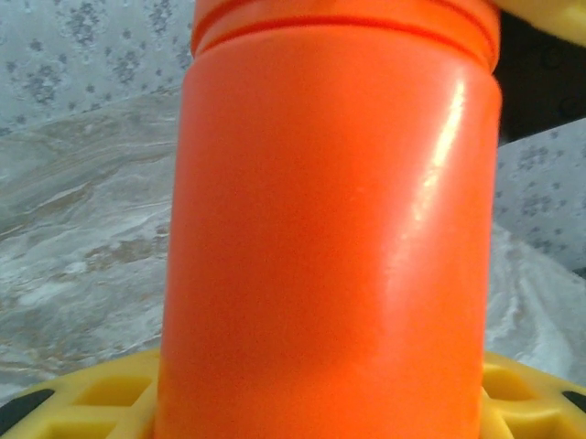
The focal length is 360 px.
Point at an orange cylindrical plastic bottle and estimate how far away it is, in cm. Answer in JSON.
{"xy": [330, 228], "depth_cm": 4.5}
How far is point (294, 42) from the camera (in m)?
0.046
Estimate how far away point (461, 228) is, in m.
0.050
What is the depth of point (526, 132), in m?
0.112
